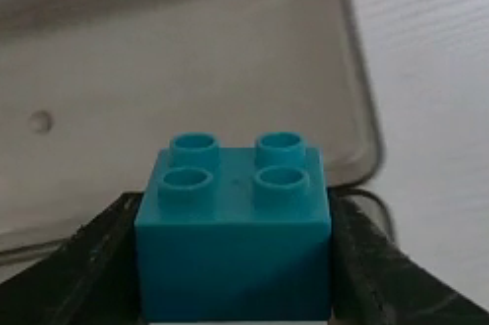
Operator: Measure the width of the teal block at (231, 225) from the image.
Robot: Maybe 31 millimeters.
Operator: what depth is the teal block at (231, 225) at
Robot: Roughly 123 millimeters from the viewpoint.
